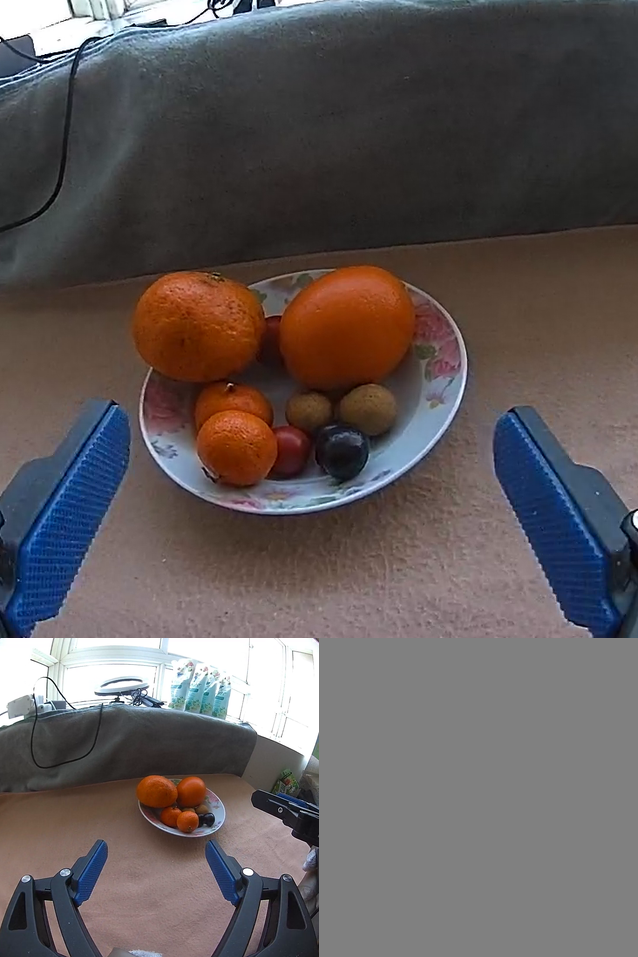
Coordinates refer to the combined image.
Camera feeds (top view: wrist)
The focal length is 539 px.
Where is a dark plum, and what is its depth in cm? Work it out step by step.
Location: (342, 450)
Opposite edges: (315, 453), (370, 453)
Apparent size = 370 - 315 = 55 px
True size ≈ 2.5 cm
Distance = focal length × true size / apparent size = 539 × 2.5 / 55 = 24.5 cm
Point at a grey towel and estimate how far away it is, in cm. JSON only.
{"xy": [305, 109], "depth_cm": 32.9}
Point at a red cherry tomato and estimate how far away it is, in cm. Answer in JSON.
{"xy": [292, 450], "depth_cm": 25.1}
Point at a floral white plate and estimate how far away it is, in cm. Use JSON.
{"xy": [446, 387], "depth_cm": 25.5}
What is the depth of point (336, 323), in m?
0.267
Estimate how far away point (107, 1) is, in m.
1.000
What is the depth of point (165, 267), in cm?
40.6
